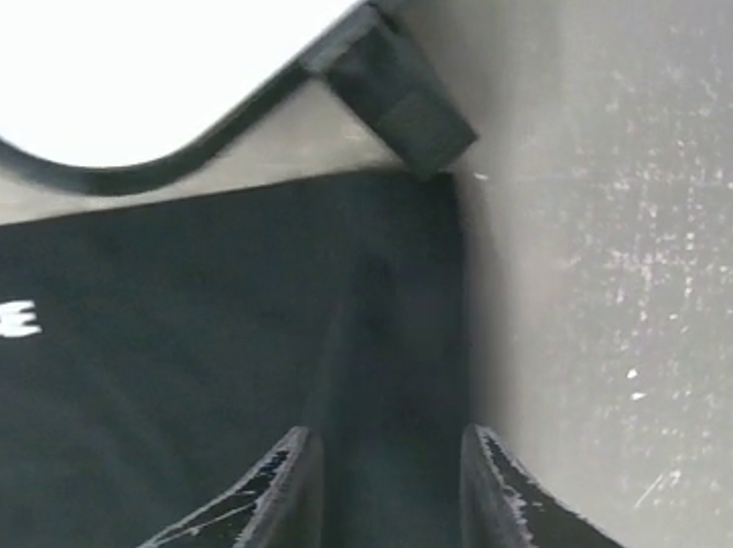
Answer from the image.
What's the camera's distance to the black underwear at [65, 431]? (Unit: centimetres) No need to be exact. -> ~19 centimetres.
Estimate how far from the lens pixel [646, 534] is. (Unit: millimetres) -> ~176 millimetres.
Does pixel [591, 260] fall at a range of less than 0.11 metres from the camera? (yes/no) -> No.
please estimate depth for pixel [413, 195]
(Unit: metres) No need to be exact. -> ~0.16 metres.
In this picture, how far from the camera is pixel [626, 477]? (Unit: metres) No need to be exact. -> ~0.17 metres.
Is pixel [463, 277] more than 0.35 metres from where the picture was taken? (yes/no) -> No.
